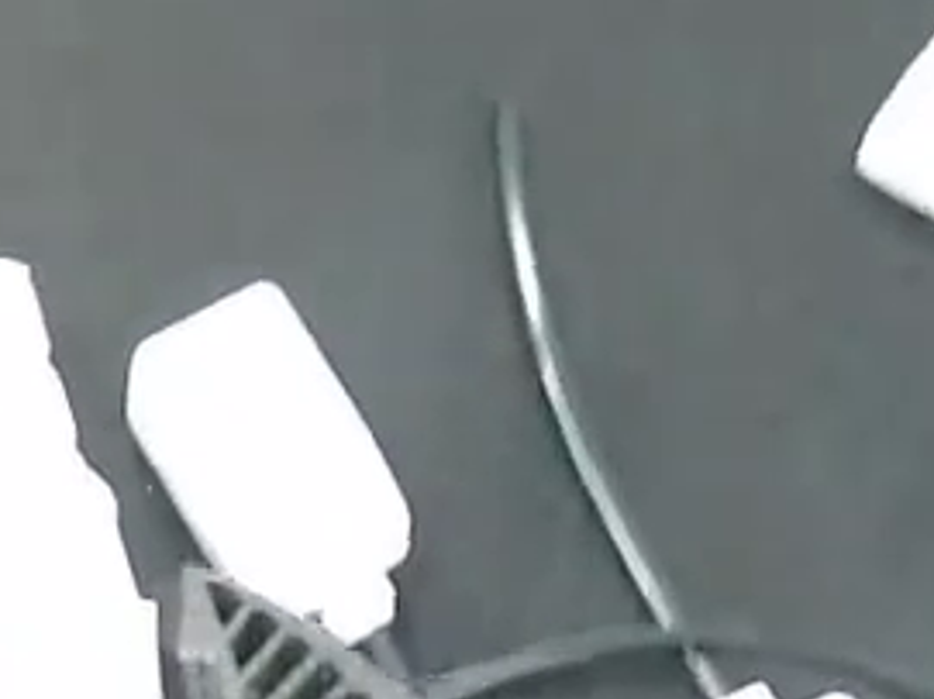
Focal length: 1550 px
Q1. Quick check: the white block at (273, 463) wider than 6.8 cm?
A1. no

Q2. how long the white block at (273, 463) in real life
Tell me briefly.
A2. Estimated 6.0 cm.

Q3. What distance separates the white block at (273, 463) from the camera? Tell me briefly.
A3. Maybe 24.7 cm.

